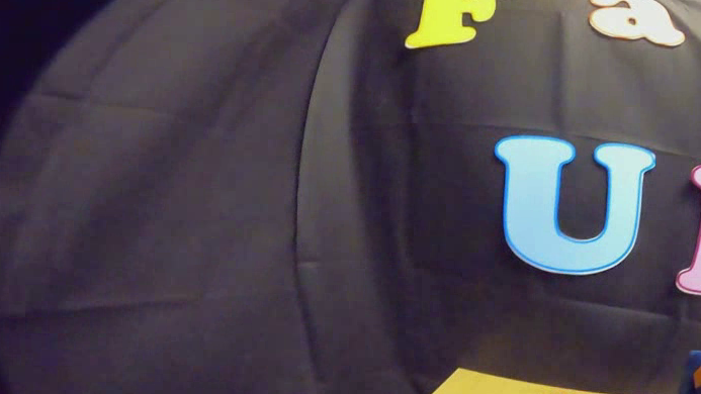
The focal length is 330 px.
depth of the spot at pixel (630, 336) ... 399 millimeters
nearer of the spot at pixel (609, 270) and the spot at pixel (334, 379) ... the spot at pixel (609, 270)
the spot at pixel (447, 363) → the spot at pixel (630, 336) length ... 426 millimeters
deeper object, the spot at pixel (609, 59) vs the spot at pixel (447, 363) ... the spot at pixel (447, 363)
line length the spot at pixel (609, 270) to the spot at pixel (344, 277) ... 552 millimeters
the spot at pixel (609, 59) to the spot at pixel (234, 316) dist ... 952 millimeters
